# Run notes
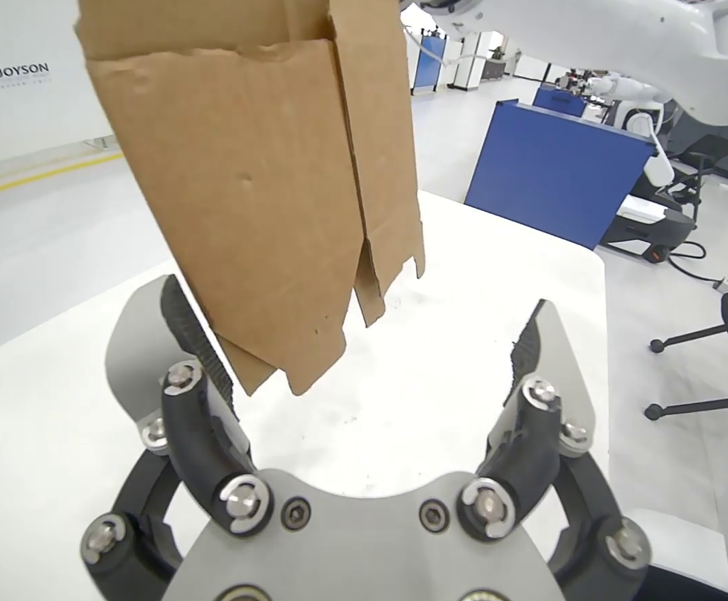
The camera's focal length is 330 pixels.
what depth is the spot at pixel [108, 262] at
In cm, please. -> Approximately 142.7 centimetres.
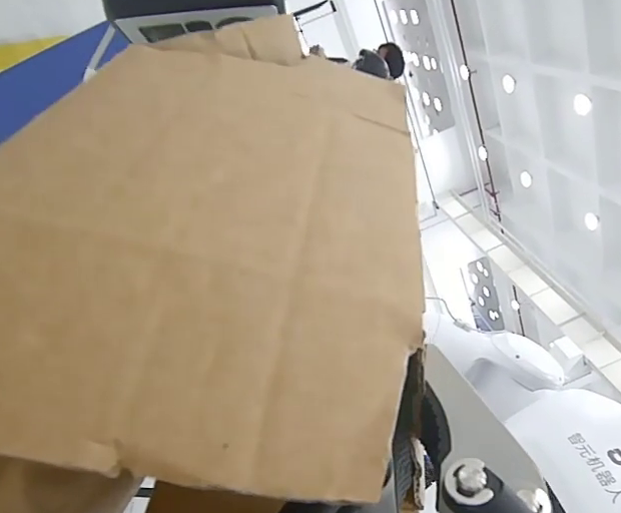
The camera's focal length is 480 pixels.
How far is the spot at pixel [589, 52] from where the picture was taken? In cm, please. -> Approximately 493.7 centimetres.
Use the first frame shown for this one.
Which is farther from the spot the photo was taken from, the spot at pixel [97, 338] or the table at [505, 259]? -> The table at [505, 259].
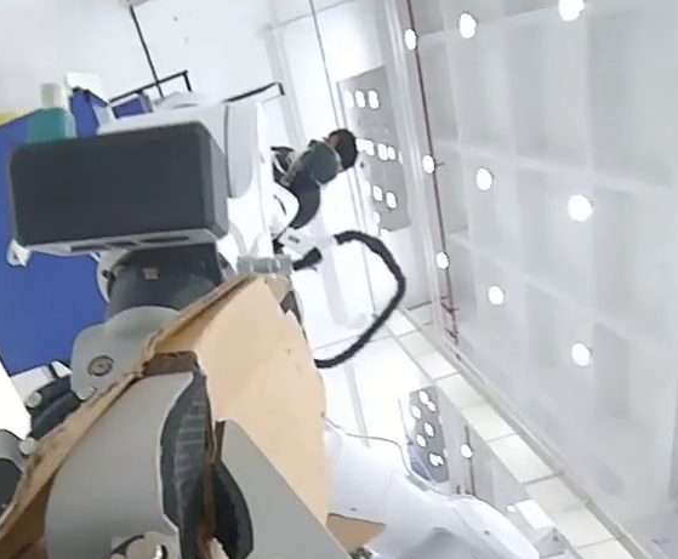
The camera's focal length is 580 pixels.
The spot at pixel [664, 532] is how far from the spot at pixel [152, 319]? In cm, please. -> Approximately 647.6 centimetres.
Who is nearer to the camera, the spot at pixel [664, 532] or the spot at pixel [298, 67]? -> The spot at pixel [664, 532].
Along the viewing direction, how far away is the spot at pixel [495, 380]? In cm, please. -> Approximately 767.6 centimetres.
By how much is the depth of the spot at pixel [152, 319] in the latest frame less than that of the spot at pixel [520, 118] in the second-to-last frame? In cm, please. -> 642.6 centimetres.
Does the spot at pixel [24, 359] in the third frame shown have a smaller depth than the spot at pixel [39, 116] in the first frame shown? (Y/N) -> Y.
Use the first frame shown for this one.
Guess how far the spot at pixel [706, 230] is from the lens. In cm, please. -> Approximately 277.2 centimetres.
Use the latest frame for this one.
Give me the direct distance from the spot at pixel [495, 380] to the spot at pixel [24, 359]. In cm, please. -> Approximately 680.2 centimetres.
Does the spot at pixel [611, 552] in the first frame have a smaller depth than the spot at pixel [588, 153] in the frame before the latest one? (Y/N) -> Y.
